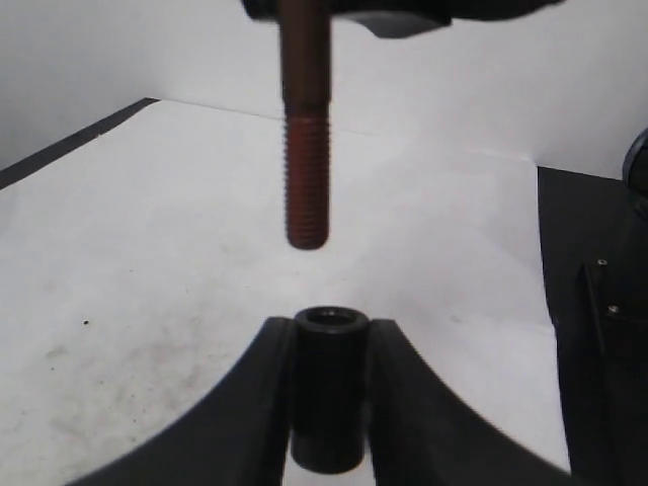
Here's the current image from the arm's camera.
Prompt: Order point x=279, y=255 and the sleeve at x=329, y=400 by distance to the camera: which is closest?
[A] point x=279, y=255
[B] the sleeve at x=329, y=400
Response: B

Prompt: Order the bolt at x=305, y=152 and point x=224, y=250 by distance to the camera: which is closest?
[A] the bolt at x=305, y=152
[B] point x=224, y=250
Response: A

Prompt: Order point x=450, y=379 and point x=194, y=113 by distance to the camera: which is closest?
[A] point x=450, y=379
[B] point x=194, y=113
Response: A

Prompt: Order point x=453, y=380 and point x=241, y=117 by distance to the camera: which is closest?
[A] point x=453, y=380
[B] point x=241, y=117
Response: A

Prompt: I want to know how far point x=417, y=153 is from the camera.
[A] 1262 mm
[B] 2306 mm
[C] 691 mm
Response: C

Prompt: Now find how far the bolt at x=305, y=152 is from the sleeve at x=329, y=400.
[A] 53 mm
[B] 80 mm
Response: A

